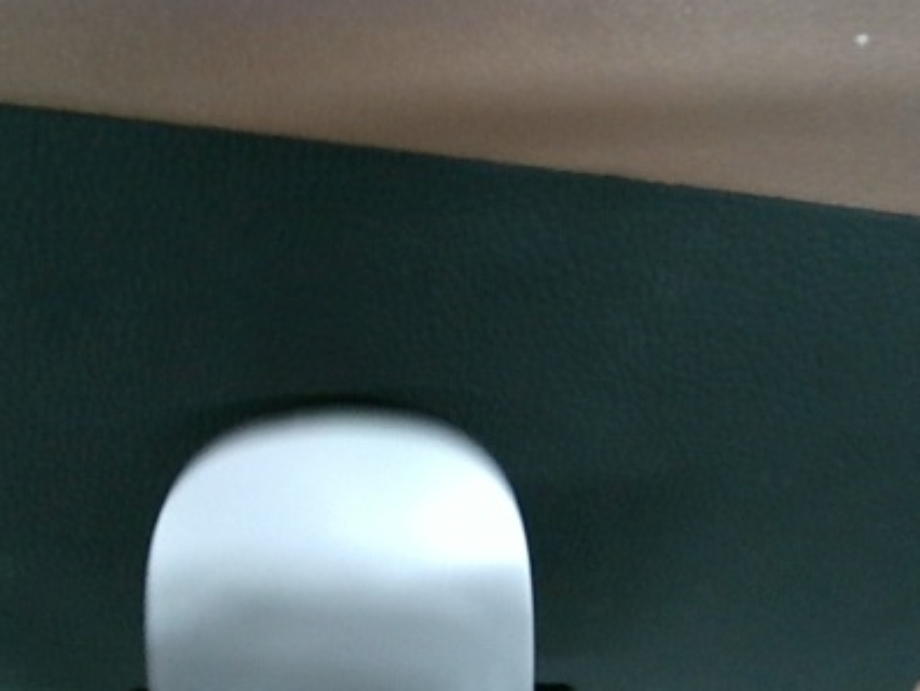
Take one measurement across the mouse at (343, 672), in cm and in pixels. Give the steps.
Actual size ≈ 6.1 cm
Opposite edges: (146, 672), (532, 672)
Size in pixels = 532 − 146 = 386 px
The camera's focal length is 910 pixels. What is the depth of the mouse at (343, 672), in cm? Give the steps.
Depth = focal length × actual size / size in pixels = 910 × 6.1 / 386 = 14.4 cm
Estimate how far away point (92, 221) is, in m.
0.130
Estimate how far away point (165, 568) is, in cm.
13.7
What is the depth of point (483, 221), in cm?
13.3
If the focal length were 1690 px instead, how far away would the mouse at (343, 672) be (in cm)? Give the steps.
Depth = focal length × actual size / size in pixels = 1690 × 6.1 / 386 = 26.7 cm
